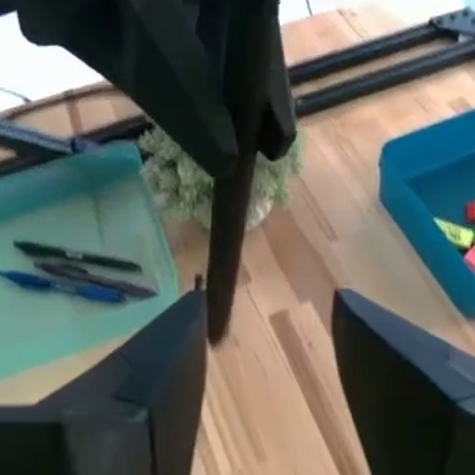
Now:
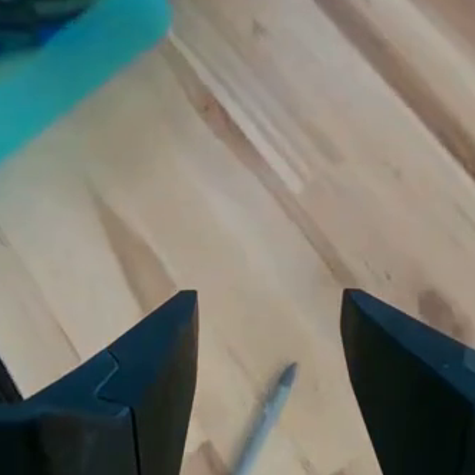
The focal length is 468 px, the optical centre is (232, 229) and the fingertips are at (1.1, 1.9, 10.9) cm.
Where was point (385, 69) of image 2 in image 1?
[310, 401]
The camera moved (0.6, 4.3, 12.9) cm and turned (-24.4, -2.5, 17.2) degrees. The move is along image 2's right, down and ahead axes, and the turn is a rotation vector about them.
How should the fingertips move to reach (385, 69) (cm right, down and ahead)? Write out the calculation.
Match in image 1: (310, 401)
Lens distortion: small
Corrected for the turn = (310, 401) rotated by (24.4, 2.5, -17.2) degrees = (343, 166)
Disparity in y = 166 - 69 = 97 px
Pixels from centre = 166 - 229 = -63 px
Depth = (focal length × move down - pixels from centre × move ahead) / disparity = (468 × 4.3 - (-63) × 12.9) / 97 = (2012.4 - (-812.7)) / 97 = 2825.1 / 97 = 29.1 cm
Right of the camera = (x - centre x) × depth / focal length = (385 - 232) × 29.1 / 468 = 9.5 cm
Down from the camera = (y - centre y) × depth / focal length = (69 - 229) × 29.1 / 468 = -9.9 cm
Offset = (right, down, depth) - fingertips = (9.5, -9.9, 29.1) - (1.1, 1.9, 10.9) = (8.4, -11.8, 18.2) cm
Between the fingers? no
